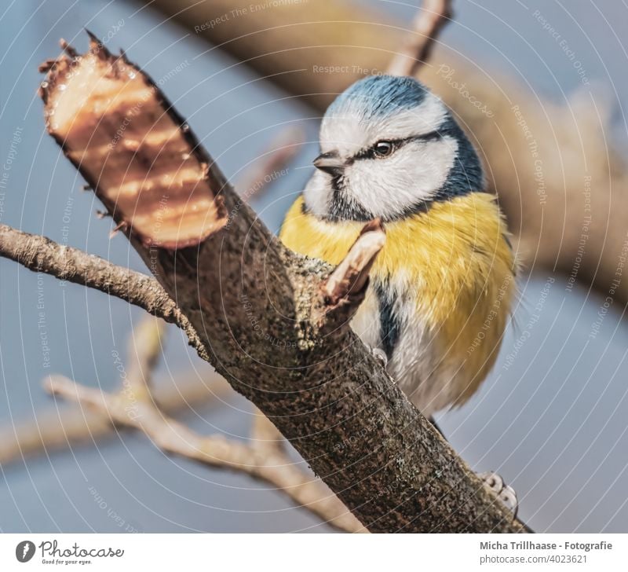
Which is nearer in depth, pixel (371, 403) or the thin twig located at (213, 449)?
pixel (371, 403)

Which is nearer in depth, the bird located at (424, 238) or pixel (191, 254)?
pixel (191, 254)

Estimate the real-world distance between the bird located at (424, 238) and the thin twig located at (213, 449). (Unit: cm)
approximately 6.7 cm

